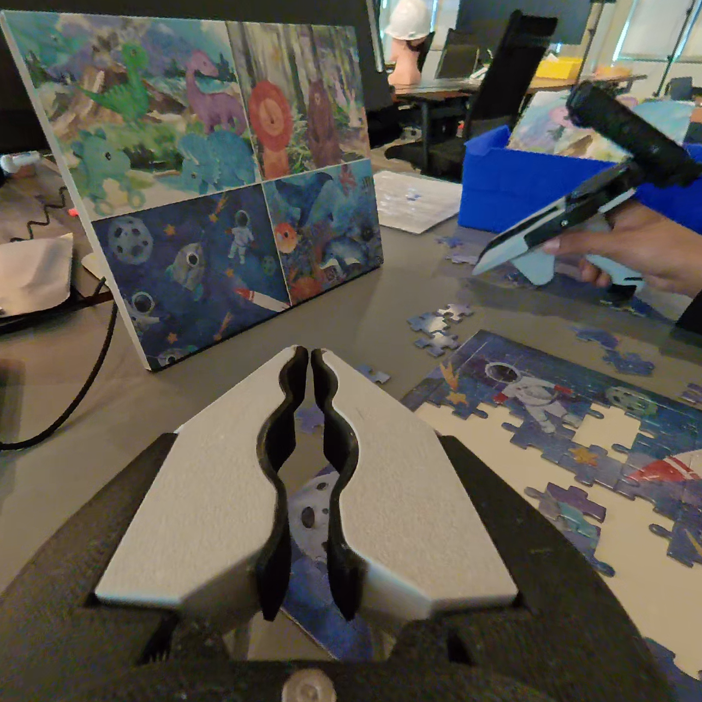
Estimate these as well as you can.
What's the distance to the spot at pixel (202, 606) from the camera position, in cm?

The camera sees the spot at pixel (202, 606) at a depth of 5.9 cm.

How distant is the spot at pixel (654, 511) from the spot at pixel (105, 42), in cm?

The spot at pixel (654, 511) lies at a distance from the spot at pixel (105, 42) of about 43.2 cm.

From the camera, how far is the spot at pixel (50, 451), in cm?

From the lens, the spot at pixel (50, 451) is about 25.0 cm away.

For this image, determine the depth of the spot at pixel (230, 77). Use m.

The spot at pixel (230, 77) lies at roughly 0.354 m from the camera.

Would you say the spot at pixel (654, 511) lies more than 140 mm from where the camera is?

Yep

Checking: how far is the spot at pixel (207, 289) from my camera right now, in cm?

The depth of the spot at pixel (207, 289) is 35.2 cm.

